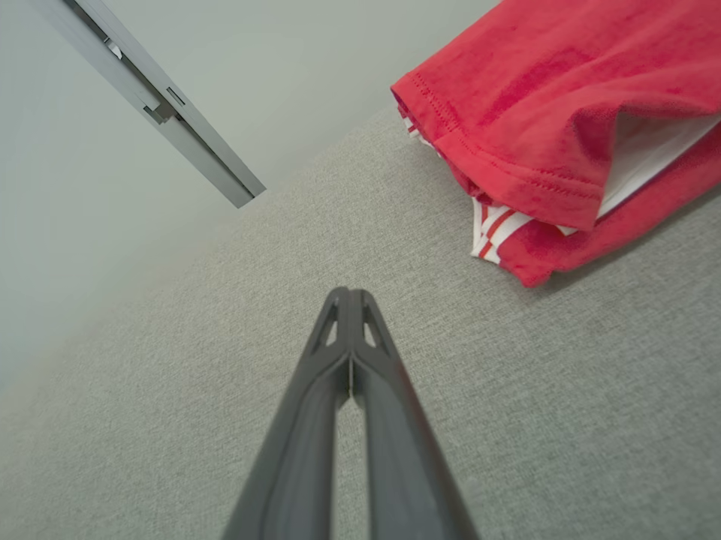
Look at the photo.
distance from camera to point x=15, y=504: 28.9 cm
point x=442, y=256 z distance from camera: 20.9 cm
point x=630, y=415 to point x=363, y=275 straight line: 14.3 cm
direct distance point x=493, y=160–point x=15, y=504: 45.4 cm
